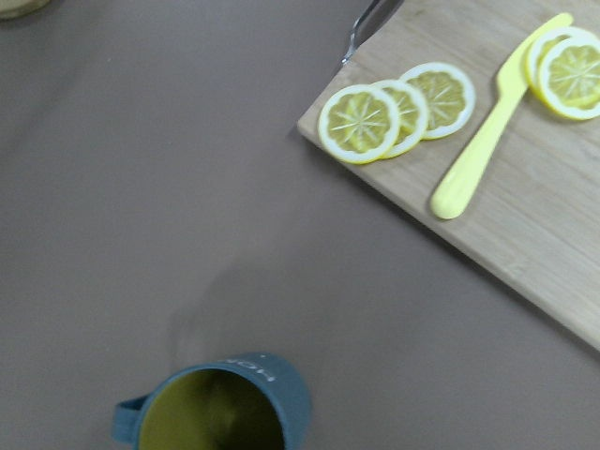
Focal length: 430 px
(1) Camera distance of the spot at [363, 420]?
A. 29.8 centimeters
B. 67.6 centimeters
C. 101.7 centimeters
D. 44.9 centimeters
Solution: A.
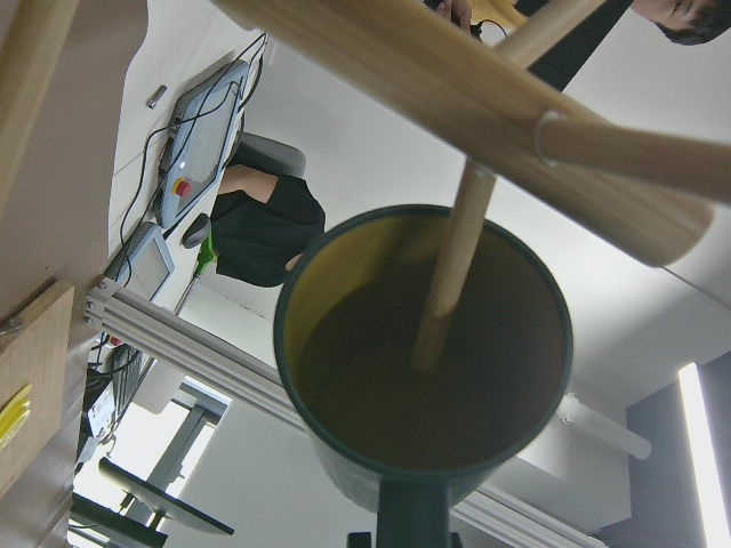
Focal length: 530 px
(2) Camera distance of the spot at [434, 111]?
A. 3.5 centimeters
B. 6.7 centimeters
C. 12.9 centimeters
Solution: C.
